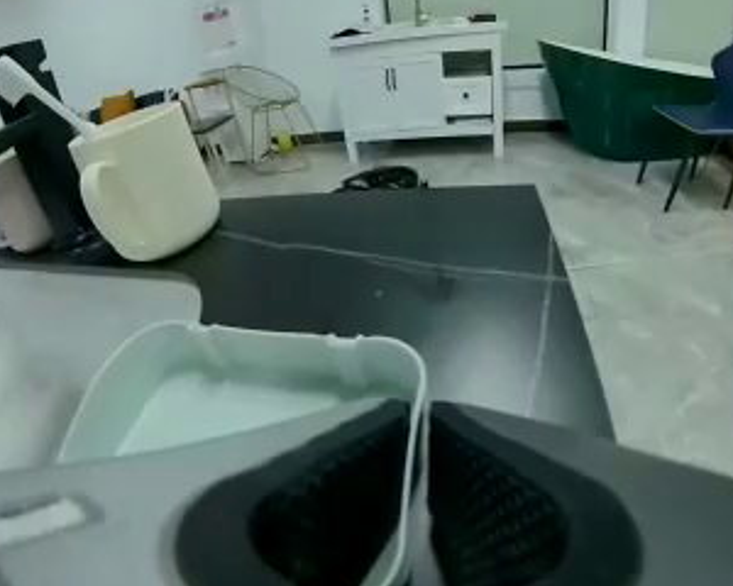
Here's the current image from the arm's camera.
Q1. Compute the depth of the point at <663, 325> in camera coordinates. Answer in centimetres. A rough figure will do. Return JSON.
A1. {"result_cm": 92}

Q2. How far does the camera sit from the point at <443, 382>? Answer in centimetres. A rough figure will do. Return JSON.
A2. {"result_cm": 14}

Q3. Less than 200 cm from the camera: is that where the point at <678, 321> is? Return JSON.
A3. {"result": true}

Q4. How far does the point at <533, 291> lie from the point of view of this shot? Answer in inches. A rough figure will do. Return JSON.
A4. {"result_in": 7}

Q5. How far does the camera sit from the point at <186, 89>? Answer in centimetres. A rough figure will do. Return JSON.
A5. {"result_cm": 227}

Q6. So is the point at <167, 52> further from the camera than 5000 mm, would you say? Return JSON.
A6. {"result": false}

